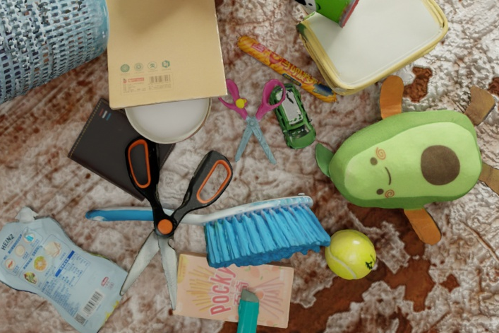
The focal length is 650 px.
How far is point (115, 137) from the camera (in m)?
0.878
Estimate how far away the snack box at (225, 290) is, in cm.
88.3
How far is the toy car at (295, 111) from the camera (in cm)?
87.1
